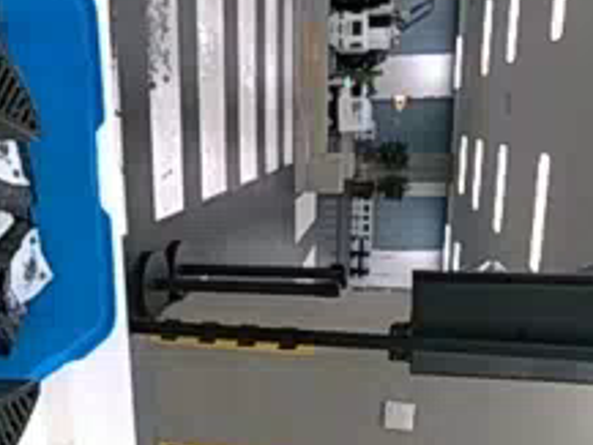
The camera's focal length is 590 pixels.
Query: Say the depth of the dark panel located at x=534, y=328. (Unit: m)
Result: About 1.769 metres.
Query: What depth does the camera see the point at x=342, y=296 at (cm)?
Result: Looks like 316.5 centimetres.
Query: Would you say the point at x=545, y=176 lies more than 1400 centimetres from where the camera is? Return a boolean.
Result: False
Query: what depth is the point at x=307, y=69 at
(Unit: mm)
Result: The camera is 7245 millimetres from the point at x=307, y=69.
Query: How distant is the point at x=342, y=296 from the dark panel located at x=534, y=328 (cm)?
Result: Roughly 146.8 centimetres.
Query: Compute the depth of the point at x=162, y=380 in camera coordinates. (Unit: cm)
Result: Roughly 276.3 centimetres from the viewpoint.
